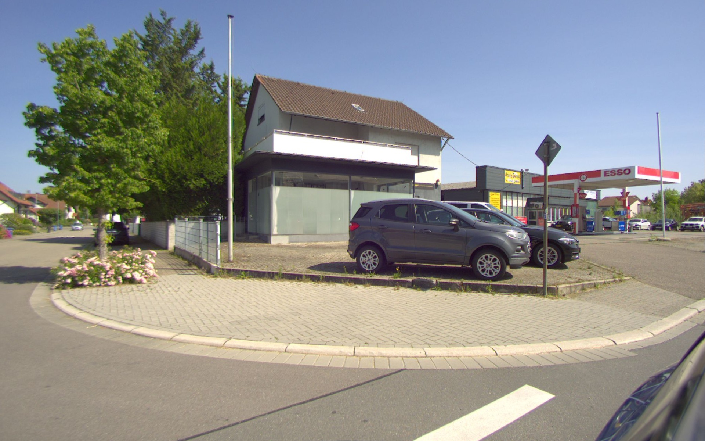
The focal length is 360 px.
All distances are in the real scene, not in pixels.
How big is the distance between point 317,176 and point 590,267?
43.0 feet

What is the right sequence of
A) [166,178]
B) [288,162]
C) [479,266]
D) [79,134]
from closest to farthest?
1. [479,266]
2. [79,134]
3. [288,162]
4. [166,178]

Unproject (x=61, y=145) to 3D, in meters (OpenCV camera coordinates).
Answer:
(-6.55, -1.55, 8.34)

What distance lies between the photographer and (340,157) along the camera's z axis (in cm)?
1608

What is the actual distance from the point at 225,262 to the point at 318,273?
3.16 metres

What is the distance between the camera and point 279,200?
15.4 meters

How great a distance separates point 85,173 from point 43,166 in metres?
1.45

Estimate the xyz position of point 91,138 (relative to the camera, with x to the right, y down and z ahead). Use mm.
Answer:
(-5970, -1739, 8483)

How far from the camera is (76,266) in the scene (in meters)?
7.87

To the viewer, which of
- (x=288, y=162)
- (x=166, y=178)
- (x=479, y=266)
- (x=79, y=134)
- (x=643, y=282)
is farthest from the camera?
(x=166, y=178)

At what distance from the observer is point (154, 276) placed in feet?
30.3

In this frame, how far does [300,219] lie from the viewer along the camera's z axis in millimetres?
15858

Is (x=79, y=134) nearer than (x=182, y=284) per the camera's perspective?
No

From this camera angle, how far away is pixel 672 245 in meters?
16.1

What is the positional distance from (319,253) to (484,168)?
27504 millimetres

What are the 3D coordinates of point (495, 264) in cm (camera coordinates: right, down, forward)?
(293, 91, 721)

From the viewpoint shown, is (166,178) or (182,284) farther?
(166,178)

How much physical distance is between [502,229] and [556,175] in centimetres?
2745

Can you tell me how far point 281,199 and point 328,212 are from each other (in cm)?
229

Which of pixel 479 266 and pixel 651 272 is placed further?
pixel 651 272

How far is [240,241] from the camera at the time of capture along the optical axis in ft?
52.7

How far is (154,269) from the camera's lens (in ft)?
34.7

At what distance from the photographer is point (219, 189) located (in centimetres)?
1867
